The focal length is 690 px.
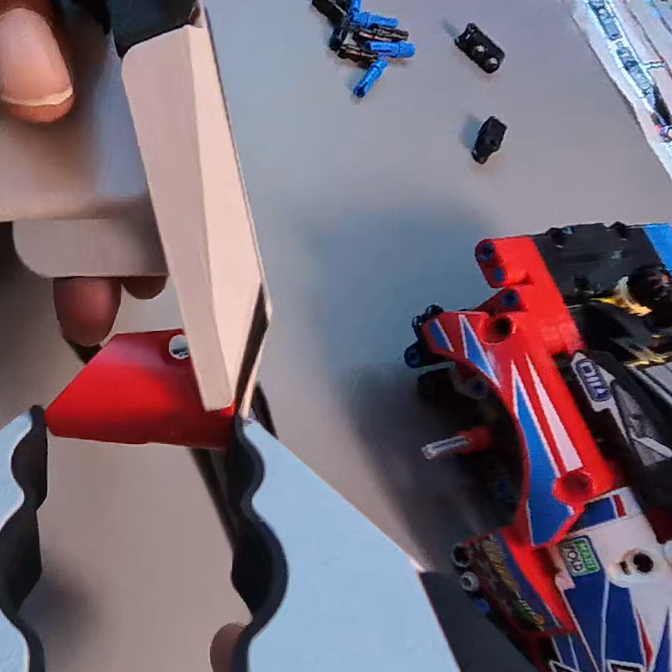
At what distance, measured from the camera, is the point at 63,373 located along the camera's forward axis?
18.2 centimetres

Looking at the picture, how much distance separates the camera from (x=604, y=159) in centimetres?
39.5

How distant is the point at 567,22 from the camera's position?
1.460 ft

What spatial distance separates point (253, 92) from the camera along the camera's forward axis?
0.937 ft

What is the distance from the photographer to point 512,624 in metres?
0.215

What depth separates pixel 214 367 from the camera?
0.131 m

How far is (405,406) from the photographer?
9.74 inches

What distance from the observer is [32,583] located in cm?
10.0
